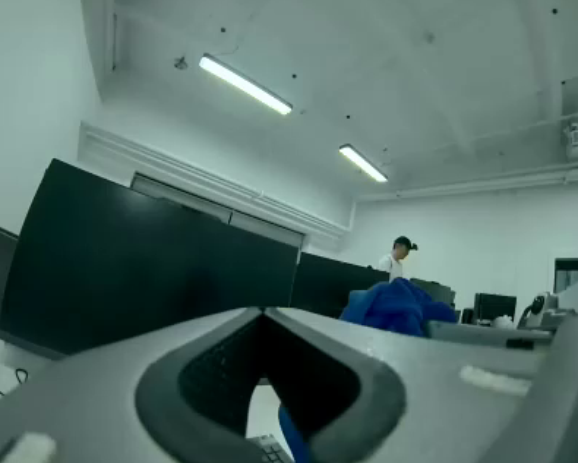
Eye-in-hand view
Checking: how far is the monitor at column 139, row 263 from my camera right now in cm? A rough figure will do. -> 33
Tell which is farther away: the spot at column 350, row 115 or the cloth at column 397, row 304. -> spot at column 350, row 115
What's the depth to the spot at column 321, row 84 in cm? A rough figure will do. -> 256
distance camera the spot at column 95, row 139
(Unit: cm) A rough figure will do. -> 214
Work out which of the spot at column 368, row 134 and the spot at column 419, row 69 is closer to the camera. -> spot at column 419, row 69
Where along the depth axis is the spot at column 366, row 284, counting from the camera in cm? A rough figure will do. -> 120
